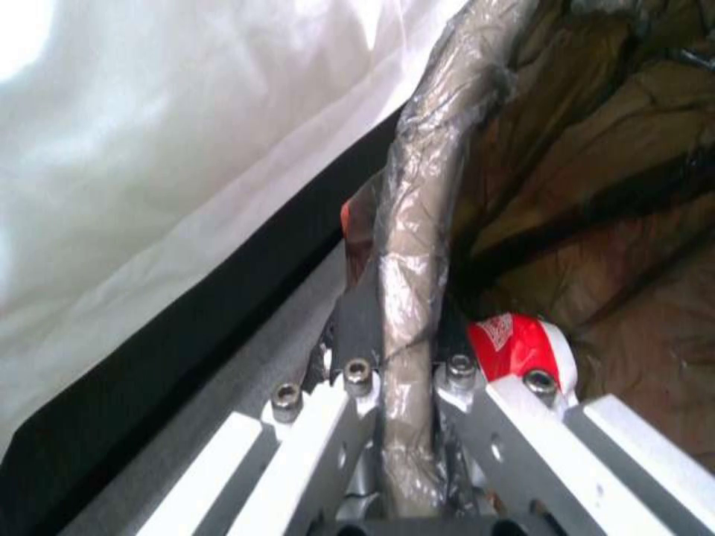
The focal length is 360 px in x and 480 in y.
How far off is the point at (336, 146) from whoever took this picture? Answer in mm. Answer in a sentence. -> Seen from the camera, the point at (336, 146) lies at a depth of 248 millimeters.
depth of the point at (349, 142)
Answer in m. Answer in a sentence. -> The point at (349, 142) lies at roughly 0.26 meters from the camera.
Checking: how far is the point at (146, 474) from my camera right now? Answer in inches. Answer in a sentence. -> The distance between the lens and the point at (146, 474) is 10 inches.
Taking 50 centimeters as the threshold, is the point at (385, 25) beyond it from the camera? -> no
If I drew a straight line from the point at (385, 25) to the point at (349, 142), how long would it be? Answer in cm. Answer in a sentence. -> The direct distance between the point at (385, 25) and the point at (349, 142) works out to 6 centimeters.
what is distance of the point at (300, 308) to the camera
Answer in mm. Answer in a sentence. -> The range from the camera to the point at (300, 308) is 360 millimeters.
